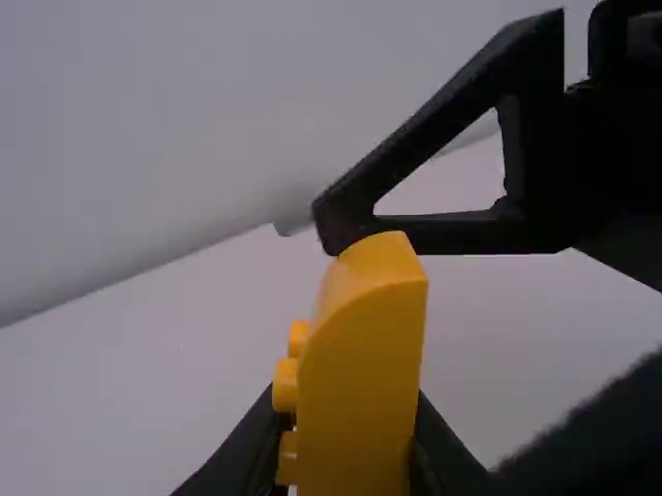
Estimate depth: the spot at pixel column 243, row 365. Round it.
35 cm
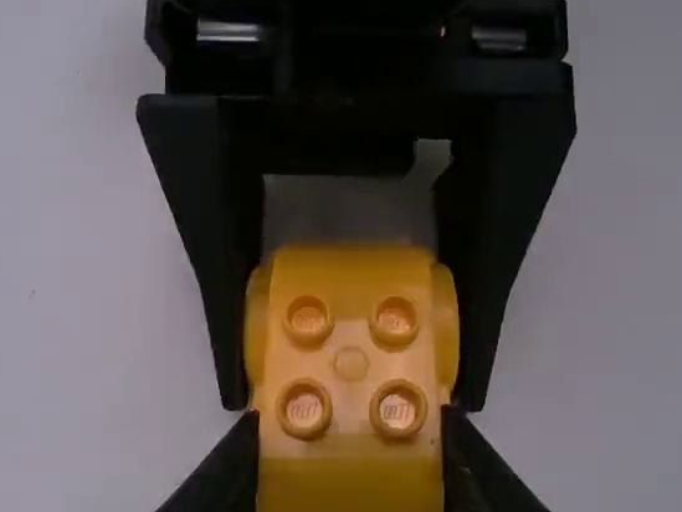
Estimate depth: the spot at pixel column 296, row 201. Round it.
18 cm
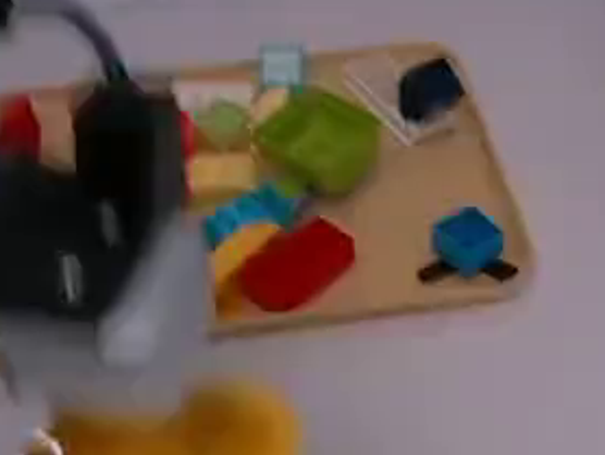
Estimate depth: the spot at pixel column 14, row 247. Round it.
21 cm
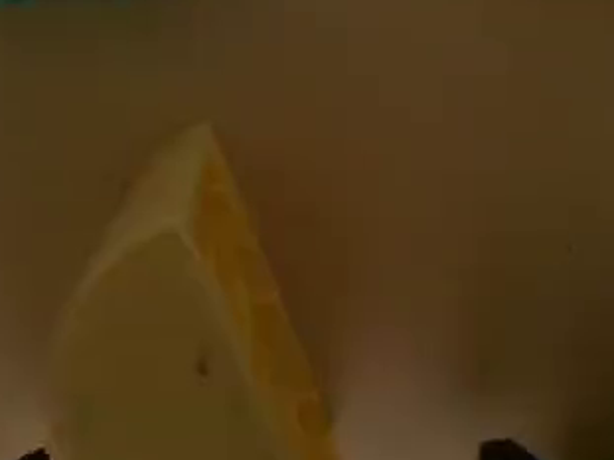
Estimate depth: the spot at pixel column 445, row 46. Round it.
9 cm
